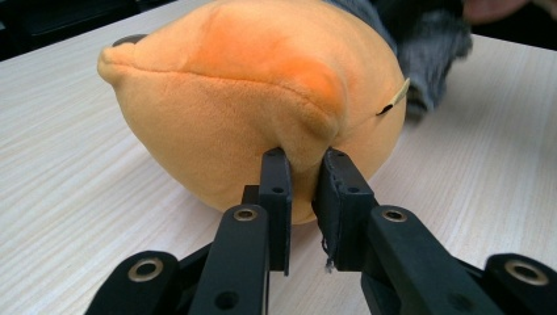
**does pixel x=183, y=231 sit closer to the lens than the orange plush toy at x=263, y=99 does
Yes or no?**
no

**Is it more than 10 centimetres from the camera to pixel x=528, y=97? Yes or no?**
yes

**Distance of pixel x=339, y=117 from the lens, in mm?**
I'd say 93 millimetres.

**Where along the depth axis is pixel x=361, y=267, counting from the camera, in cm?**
Approximately 8.0 centimetres.

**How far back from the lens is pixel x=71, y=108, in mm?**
Roughly 254 millimetres from the viewpoint.

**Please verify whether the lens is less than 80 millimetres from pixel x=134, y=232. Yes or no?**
no

